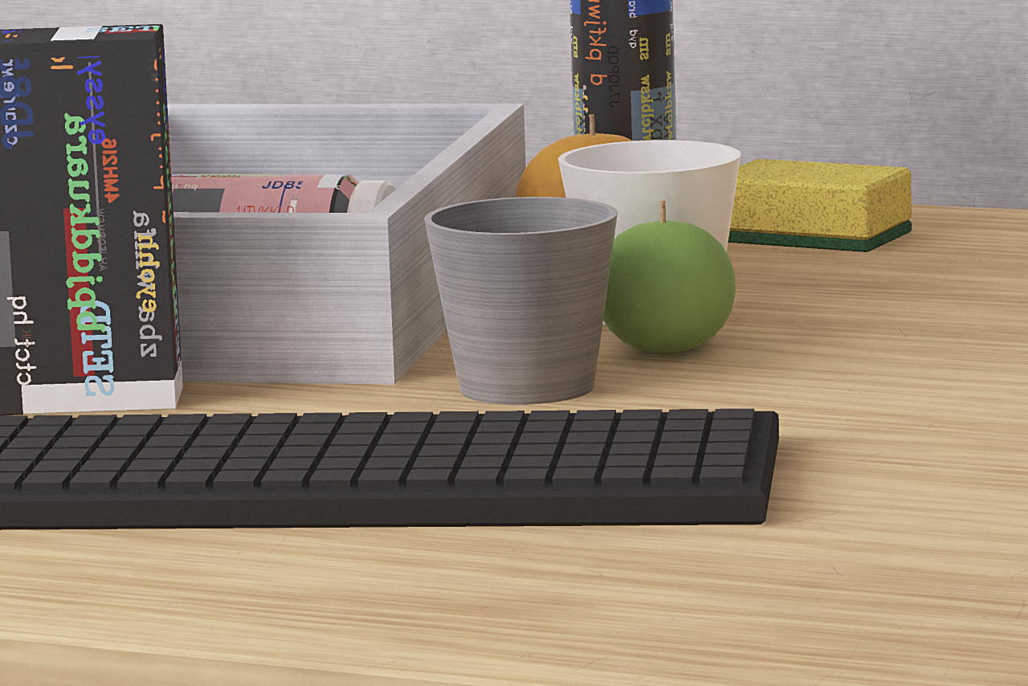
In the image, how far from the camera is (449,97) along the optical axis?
2599 millimetres

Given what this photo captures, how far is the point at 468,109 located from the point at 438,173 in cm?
18.1

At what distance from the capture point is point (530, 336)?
1.794m

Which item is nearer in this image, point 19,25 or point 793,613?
point 793,613

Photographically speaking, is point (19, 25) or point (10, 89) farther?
point (19, 25)

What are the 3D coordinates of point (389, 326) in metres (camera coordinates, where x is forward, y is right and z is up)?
(1.846, -0.055, 0.007)

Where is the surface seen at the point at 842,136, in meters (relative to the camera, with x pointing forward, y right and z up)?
(2.500, 0.197, 0.123)

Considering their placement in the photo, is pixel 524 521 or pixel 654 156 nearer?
pixel 524 521

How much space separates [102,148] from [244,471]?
0.215 meters

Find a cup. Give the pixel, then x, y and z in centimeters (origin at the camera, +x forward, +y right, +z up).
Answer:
(524, 294), at (178.6, 0.4, 2.1)

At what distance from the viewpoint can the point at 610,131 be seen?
2.133 meters

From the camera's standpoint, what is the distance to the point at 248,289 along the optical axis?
6.089ft

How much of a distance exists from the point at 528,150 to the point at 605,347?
0.688m

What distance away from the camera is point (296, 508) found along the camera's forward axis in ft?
5.305

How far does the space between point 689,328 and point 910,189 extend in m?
0.304

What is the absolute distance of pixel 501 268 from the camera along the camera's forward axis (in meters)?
1.783

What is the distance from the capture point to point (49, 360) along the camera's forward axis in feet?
5.952

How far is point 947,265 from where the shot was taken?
2.060m
